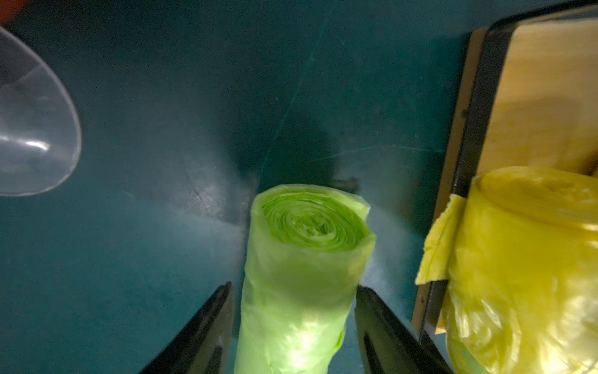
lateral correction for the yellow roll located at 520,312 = right
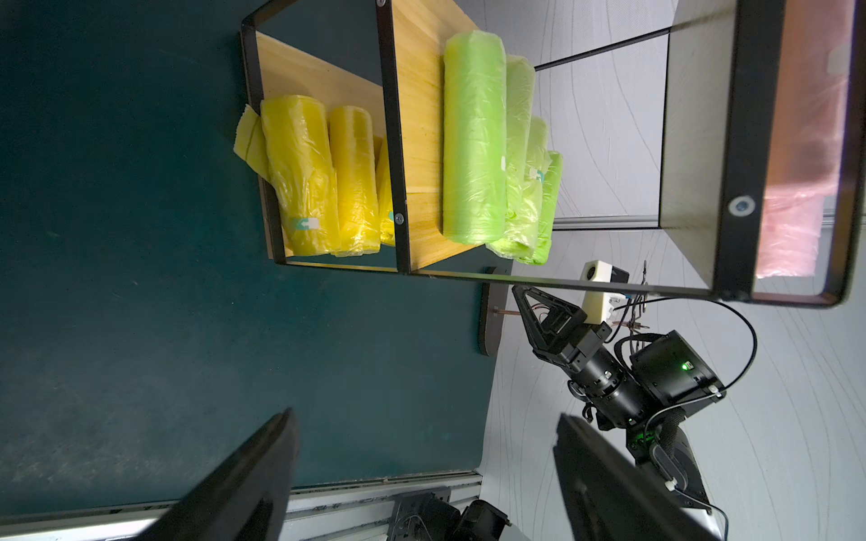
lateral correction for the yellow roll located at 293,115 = left
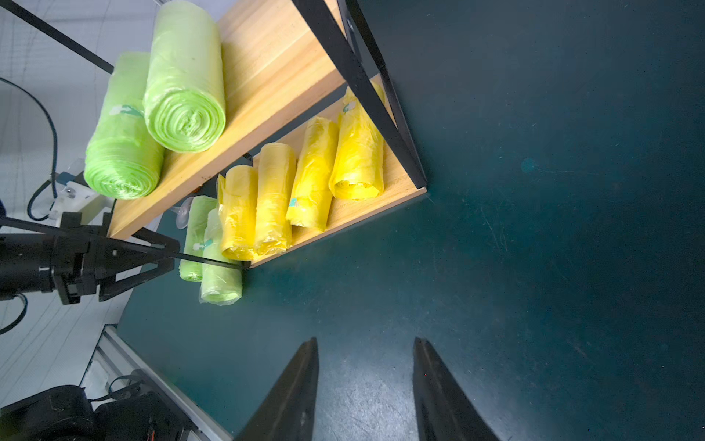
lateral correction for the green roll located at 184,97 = left
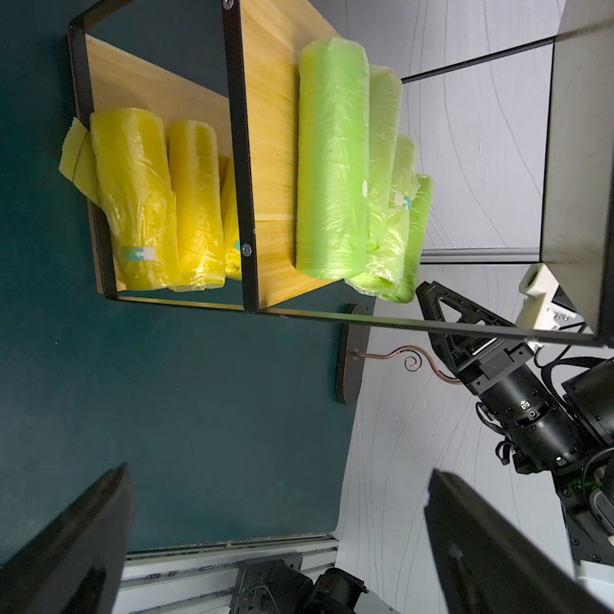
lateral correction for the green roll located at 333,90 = right
